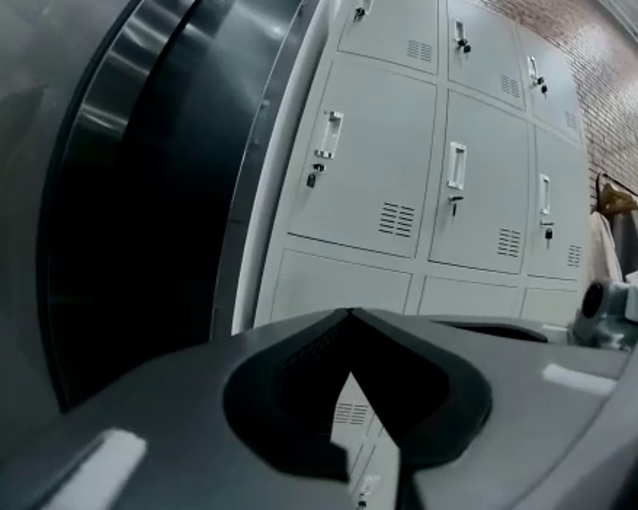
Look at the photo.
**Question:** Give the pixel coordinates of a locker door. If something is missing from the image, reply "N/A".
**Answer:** (364, 159)

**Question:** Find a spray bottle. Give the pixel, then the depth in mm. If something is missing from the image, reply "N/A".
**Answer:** N/A

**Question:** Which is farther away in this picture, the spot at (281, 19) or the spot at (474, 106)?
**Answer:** spot at (474, 106)

